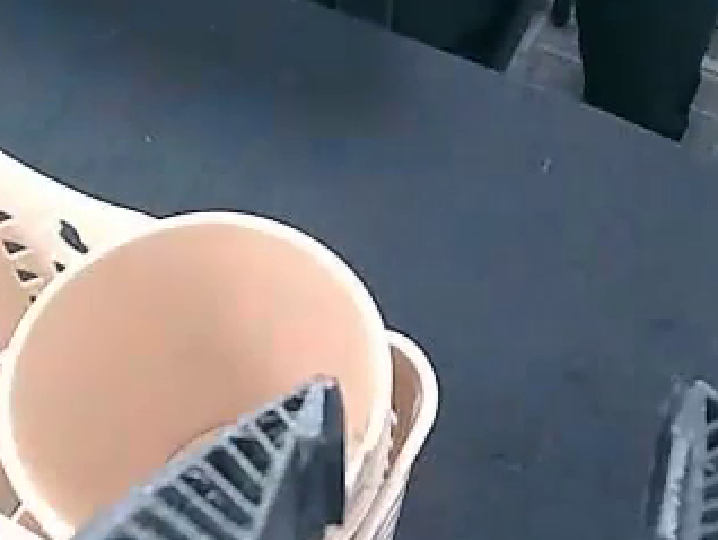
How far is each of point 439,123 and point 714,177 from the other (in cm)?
12.0

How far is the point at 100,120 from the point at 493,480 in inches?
8.96

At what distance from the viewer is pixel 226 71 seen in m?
0.462

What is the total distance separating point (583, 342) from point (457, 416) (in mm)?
59

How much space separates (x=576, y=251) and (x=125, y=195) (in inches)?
7.42

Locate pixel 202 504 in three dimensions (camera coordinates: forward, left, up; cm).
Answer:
(10.9, 1.6, -2.5)

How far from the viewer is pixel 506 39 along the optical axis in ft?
2.511

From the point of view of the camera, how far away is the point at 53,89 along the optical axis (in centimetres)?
45.8

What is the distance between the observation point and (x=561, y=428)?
0.379 metres

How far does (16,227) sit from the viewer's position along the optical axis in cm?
28.7

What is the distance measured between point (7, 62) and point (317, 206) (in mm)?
160

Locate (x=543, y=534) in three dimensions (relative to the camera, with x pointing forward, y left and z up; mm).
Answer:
(362, -65, -93)

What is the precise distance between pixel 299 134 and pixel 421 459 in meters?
0.154

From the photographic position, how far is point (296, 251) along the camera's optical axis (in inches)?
8.08

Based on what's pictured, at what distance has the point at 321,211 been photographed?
16.74 inches

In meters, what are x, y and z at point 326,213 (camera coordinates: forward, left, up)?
(0.425, 0.014, 0.023)

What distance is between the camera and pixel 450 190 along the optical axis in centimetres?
42.9

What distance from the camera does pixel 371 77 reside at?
0.458 m
